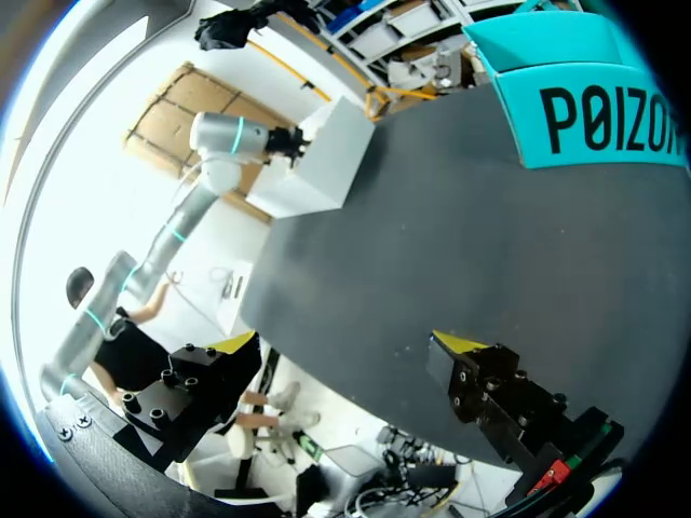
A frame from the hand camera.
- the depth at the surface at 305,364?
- 15.9 in.
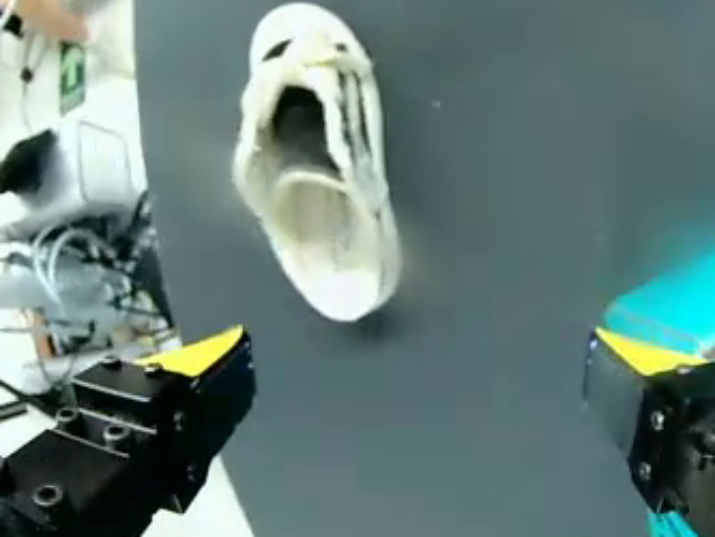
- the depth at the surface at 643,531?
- 13.7 in.
